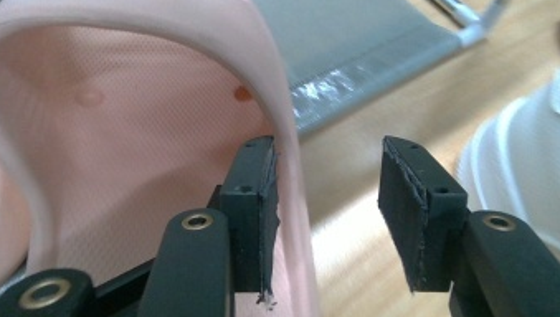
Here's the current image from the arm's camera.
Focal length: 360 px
So which is further, pixel (529,167) or pixel (128,7)?
pixel (529,167)
depth from camera for pixel (483,220)
Measure in centimetres.
7.1 centimetres
Farther one, pixel (83,73) or pixel (200,231)?
pixel (83,73)
Guess how far pixel (93,225) is from the lens. Measure in centimetres.
14.1 centimetres
Pixel (384,48) — depth? Measure in centimetres.
22.5 centimetres
